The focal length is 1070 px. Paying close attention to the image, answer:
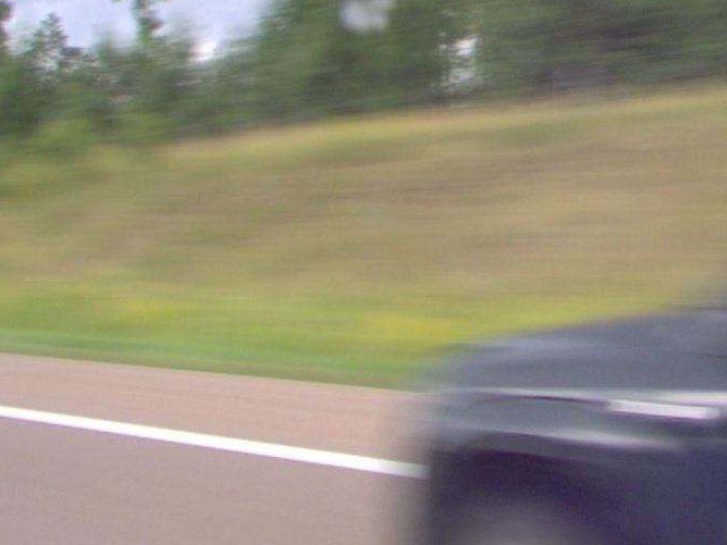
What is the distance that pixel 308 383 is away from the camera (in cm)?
1195

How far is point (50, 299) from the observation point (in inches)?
863

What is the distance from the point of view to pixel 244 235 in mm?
23463

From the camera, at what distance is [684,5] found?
30437 mm

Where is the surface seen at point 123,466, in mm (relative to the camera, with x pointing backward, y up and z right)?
(-7883, -1250, -1547)

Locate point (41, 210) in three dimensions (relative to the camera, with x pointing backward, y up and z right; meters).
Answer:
(-30.82, 1.59, -8.11)

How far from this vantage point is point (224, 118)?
4106 centimetres

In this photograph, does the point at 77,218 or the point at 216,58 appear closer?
the point at 77,218

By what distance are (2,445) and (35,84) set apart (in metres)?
43.2

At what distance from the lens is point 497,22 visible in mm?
32167

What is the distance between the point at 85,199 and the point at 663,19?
1658cm

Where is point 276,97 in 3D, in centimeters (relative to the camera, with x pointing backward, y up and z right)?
(-3902, 592, -285)

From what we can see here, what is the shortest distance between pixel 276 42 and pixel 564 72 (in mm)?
12584

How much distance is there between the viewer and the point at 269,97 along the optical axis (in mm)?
39094

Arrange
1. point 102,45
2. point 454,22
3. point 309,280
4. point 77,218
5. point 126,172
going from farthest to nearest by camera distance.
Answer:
point 102,45 → point 454,22 → point 126,172 → point 77,218 → point 309,280

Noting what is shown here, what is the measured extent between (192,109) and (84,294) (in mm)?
21258

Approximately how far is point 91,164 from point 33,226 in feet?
8.71

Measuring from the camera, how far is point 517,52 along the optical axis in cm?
3219

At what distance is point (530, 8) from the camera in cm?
3205

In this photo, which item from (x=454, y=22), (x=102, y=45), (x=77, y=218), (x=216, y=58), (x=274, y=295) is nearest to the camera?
(x=274, y=295)

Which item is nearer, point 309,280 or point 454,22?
point 309,280

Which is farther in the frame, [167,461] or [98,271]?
[98,271]

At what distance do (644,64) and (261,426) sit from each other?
2382 cm
